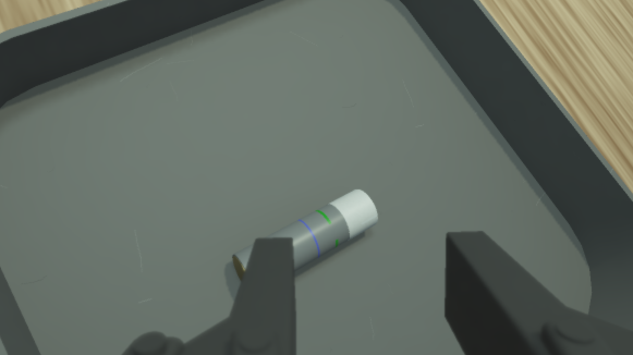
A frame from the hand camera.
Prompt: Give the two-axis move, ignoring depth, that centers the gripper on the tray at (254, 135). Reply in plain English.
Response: Just 3.7 centimetres left and 0.6 centimetres up.

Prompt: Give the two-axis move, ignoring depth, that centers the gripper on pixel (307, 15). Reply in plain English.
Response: Just 1.0 centimetres left and 6.5 centimetres up.

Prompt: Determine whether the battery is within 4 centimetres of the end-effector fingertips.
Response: No.

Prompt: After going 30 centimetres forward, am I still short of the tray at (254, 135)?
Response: No.

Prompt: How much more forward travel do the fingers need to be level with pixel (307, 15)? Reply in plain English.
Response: Around 16.8 centimetres forward.

